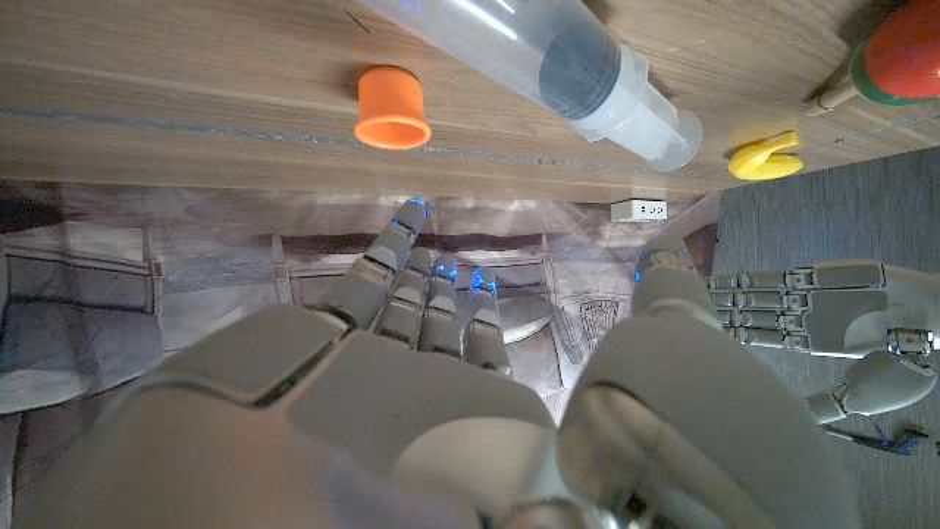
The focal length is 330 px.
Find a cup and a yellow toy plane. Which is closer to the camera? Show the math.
Cup: at (391, 109), depth ~ 23.3 cm
Yellow toy plane: at (764, 155), depth ~ 45.9 cm
Compare the depths: 23.3 < 45.9
Answer: cup
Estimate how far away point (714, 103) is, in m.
0.34
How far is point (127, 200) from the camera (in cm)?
50.3
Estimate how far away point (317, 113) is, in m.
0.31
